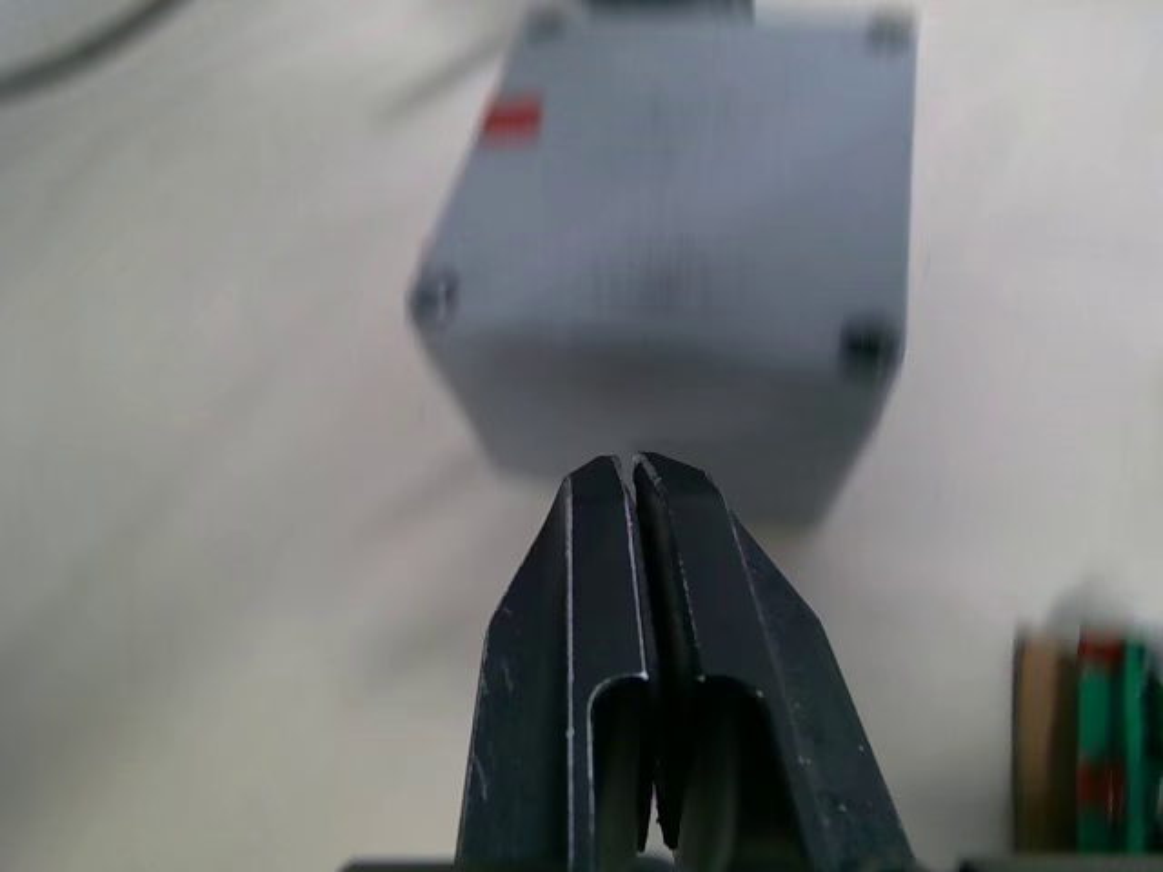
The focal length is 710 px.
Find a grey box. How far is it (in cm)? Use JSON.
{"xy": [664, 267], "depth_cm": 10.3}
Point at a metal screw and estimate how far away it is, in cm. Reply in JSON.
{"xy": [438, 289], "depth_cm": 10.8}
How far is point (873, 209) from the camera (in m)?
0.103
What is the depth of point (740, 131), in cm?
11.4
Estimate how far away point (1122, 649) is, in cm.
11.7
